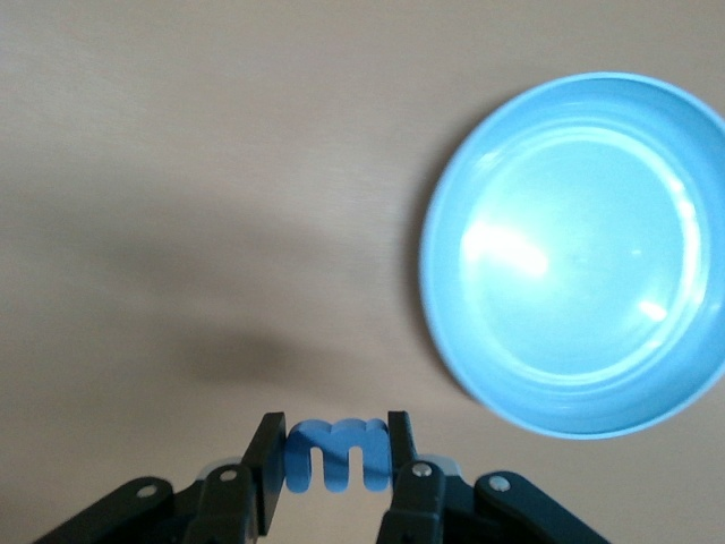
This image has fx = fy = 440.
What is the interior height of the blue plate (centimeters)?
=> 2.0 cm
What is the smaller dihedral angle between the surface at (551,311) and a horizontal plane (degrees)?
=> 1 degree
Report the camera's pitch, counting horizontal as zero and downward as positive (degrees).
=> 82 degrees
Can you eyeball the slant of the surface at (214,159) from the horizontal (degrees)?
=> 0 degrees
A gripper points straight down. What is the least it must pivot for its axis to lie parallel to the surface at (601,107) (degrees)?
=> 59 degrees
